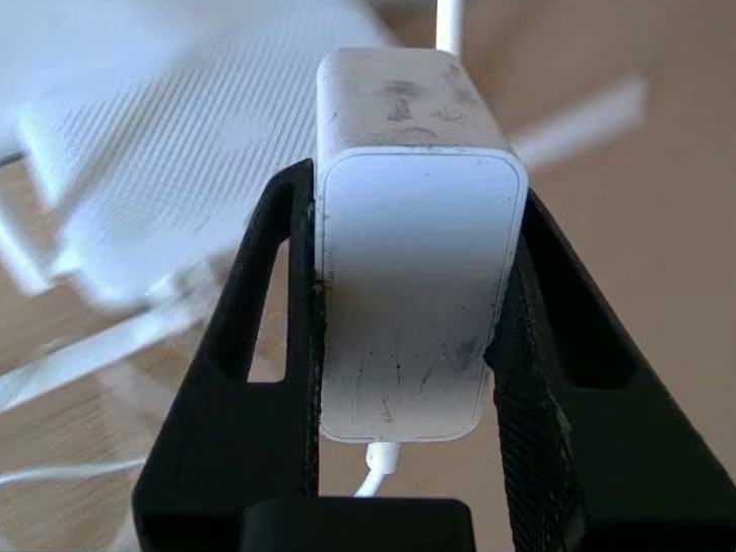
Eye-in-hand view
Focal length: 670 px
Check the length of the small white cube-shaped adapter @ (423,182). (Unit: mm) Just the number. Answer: 68
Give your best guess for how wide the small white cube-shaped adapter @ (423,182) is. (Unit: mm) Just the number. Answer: 28
